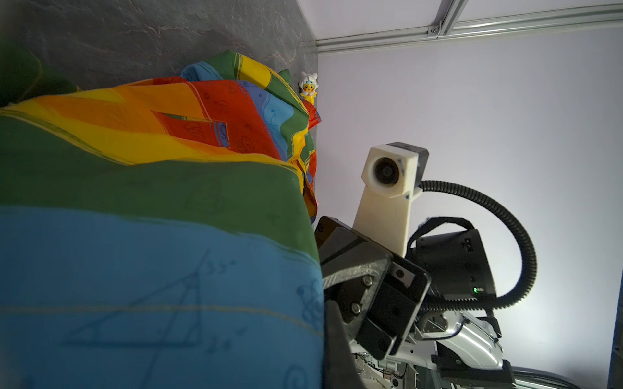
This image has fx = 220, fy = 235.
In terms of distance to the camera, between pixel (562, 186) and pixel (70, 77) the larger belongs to pixel (562, 186).
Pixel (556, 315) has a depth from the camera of 681 millimetres.
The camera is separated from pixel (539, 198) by 664 millimetres.
